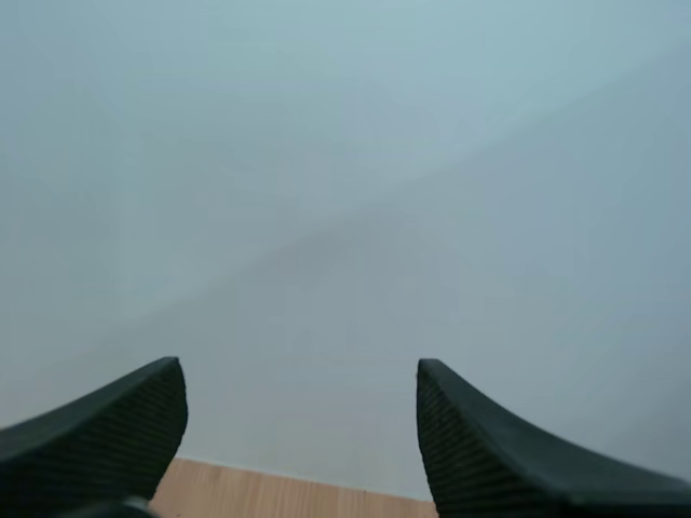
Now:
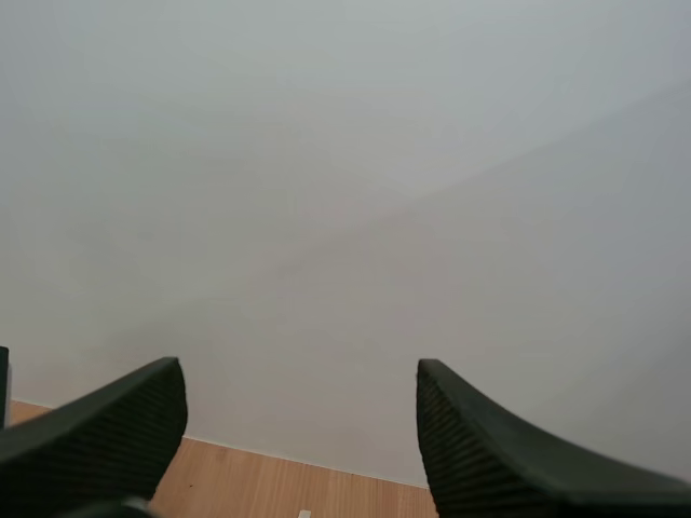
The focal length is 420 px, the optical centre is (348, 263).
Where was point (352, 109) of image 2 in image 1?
[347, 53]
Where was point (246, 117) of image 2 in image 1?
[213, 70]
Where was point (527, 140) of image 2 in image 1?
[576, 85]
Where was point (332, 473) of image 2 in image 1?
[341, 490]
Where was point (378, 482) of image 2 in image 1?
[394, 499]
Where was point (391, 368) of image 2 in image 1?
[406, 374]
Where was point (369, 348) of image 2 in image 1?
[379, 351]
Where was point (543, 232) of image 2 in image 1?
[593, 204]
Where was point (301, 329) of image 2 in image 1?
[298, 332]
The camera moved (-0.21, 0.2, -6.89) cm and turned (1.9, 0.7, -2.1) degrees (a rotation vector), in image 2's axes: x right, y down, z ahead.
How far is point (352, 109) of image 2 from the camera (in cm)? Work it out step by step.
Match in image 1: (347, 53)
Lens distortion: small
Without the rotation = (347, 53) rotated by (-1.9, -0.7, 2.1) degrees = (349, 70)
Shift in y = 70 - 109 = -39 px
Pixels from centre = 70 - 263 = -193 px
Depth = (focal length · move down - pixels from centre · move ahead) / shift = (420 · 0.2 - (-193) · (-6.89)) / (-39) = (84 - 1329.77) / (-39) = -1245.77 / (-39) = 31.9 cm
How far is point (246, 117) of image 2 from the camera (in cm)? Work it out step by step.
Match in image 1: (213, 70)
Lens distortion: small
Without the rotation = (213, 70) rotated by (-1.9, -0.7, 2.1) degrees = (216, 81)
Shift in y = 81 - 117 = -36 px
Pixels from centre = 81 - 263 = -182 px
Depth = (focal length · move down - pixels from centre · move ahead) / shift = (420 · 0.2 - (-182) · (-6.89)) / (-36) = (84 - 1253.98) / (-36) = -1169.98 / (-36) = 32.5 cm
